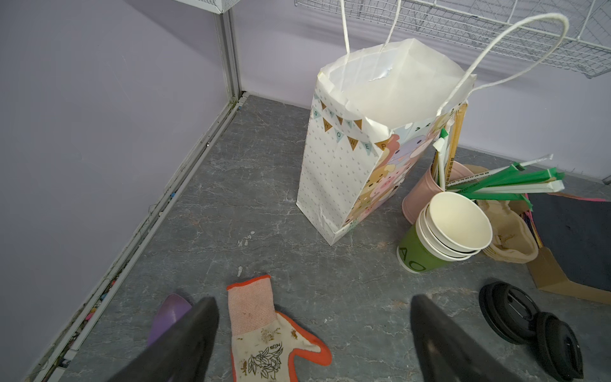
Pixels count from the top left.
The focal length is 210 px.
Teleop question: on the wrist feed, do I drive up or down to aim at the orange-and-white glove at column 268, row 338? Down.
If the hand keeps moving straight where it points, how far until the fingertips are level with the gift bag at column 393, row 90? Approximately 367 mm.
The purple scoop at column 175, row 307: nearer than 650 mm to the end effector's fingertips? Yes.
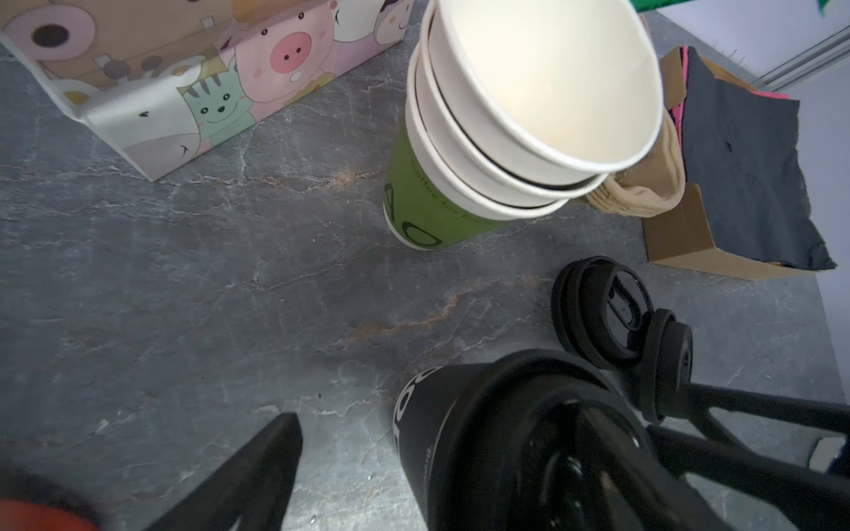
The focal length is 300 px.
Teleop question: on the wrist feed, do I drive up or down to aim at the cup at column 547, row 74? Up.
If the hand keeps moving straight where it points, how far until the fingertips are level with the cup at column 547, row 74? Approximately 80 mm.
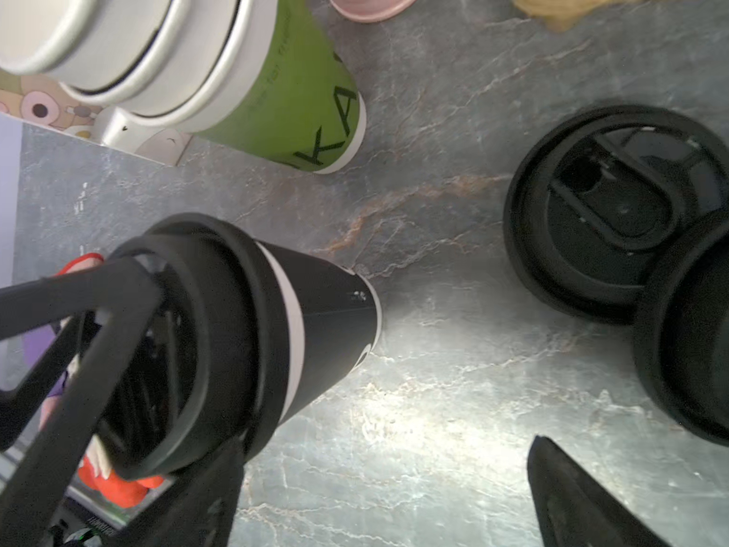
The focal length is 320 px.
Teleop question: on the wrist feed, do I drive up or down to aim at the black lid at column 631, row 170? Up.
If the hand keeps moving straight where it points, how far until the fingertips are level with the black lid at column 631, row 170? Approximately 69 mm.
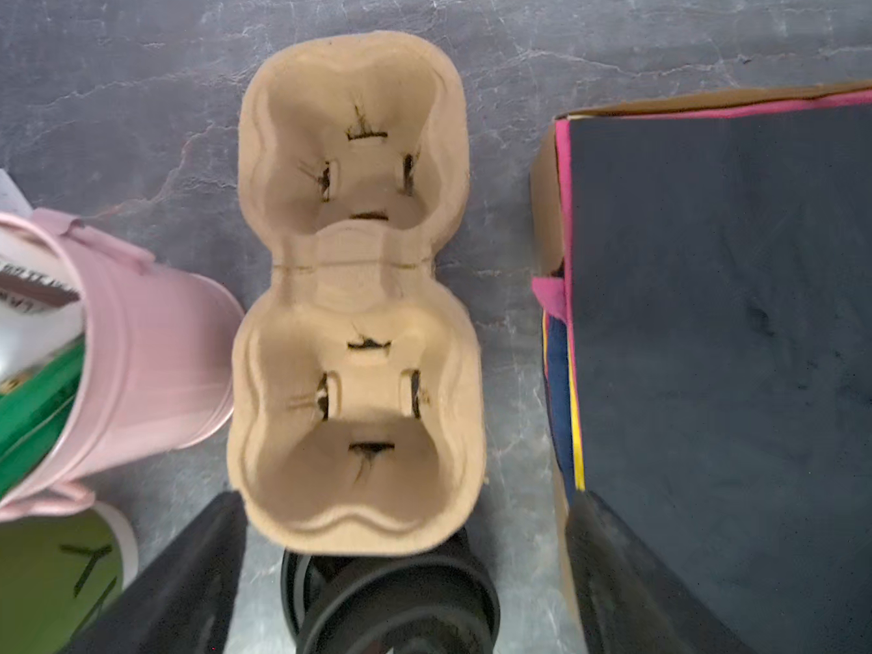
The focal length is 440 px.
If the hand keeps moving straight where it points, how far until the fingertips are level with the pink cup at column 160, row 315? Approximately 91 mm.
